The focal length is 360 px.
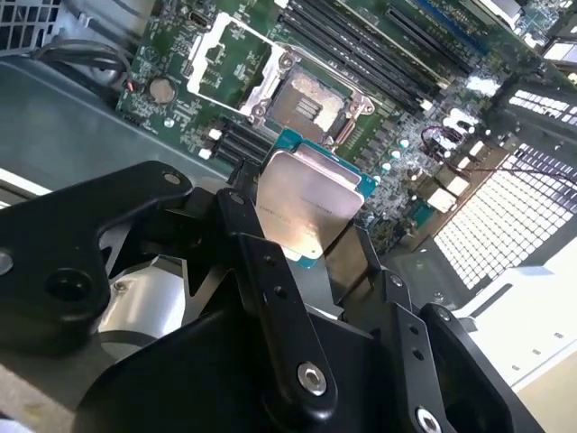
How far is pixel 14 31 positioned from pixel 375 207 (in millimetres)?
327

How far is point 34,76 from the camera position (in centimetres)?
29.2

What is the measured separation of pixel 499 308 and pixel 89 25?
393 millimetres

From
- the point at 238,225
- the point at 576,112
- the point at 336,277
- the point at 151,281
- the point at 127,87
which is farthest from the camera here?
the point at 151,281

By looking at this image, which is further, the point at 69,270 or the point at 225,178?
the point at 225,178

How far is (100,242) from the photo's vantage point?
0.075 meters

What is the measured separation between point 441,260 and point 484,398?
0.818 ft

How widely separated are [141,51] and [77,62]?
2.47 inches

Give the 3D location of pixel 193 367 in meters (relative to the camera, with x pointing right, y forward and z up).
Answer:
(-0.017, 0.063, -0.027)

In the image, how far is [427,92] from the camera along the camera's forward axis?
0.988ft

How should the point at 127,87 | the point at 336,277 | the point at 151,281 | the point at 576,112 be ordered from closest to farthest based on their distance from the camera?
the point at 336,277, the point at 576,112, the point at 127,87, the point at 151,281

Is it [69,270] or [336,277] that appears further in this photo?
[336,277]

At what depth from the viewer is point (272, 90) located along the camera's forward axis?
0.301 m

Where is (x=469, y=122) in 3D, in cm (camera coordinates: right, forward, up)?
(16.6, 32.4, 8.6)

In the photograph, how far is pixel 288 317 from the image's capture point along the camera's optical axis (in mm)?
73

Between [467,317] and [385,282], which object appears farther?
[467,317]

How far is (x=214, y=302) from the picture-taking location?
8.9 cm

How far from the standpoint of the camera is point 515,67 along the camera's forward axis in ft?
0.929

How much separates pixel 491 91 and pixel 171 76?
28.0 cm

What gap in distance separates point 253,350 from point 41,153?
0.320 meters

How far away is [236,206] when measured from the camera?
10.7cm

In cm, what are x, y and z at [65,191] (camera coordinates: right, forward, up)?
(-5.0, 8.0, 0.5)

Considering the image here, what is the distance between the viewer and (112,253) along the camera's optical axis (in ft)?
0.273
